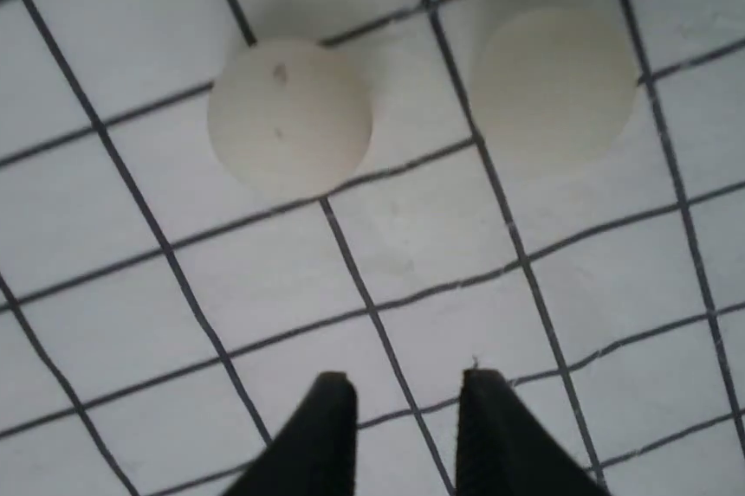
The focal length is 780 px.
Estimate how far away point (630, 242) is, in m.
0.229
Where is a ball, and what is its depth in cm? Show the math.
Location: (290, 115)
Edge pixels: (208, 119), (372, 119)
Size in the image = 372 - 208 = 164 px
Actual size ≈ 4.1 cm
Distance from the camera = focal length · actual size / size in the image = 780 · 4.1 / 164 = 19.5 cm
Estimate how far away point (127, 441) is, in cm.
24.7
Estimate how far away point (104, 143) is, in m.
0.217
